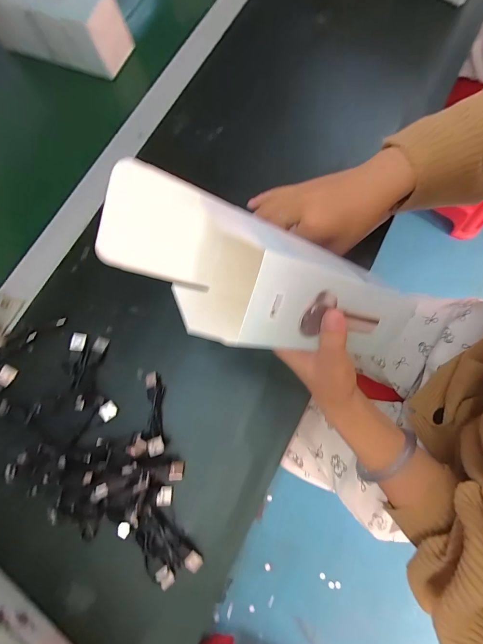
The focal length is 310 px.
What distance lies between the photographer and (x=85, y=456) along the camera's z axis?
0.297 meters

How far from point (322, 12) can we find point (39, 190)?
0.530 meters

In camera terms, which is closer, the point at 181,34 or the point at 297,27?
the point at 297,27

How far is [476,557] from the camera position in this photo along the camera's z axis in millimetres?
186

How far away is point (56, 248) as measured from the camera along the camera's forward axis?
1.221ft

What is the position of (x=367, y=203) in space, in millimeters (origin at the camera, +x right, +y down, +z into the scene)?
(114, -102, 268)

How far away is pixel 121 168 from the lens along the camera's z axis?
18.4cm

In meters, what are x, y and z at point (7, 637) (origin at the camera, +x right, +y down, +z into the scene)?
(-0.168, 0.233, 0.234)

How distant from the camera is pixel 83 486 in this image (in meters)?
0.274

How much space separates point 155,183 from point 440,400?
391mm

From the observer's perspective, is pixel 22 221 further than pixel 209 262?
Yes

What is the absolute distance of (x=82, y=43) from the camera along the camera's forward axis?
42.1cm

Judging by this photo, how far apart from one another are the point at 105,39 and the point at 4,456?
0.475 metres

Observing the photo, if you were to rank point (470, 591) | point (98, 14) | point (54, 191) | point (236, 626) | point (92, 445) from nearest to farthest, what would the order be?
point (470, 591) → point (92, 445) → point (98, 14) → point (54, 191) → point (236, 626)

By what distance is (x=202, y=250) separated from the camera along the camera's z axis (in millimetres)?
220

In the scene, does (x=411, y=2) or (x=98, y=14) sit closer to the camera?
(x=98, y=14)

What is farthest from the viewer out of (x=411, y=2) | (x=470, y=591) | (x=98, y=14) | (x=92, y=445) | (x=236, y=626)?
(x=236, y=626)

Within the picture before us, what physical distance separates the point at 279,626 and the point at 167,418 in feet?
3.099

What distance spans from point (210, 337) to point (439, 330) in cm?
39.7

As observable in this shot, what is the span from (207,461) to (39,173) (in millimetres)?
576

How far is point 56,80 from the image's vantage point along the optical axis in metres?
0.509

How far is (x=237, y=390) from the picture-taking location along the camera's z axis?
324 millimetres

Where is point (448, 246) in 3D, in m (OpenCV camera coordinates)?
(0.840, -0.294, 1.160)
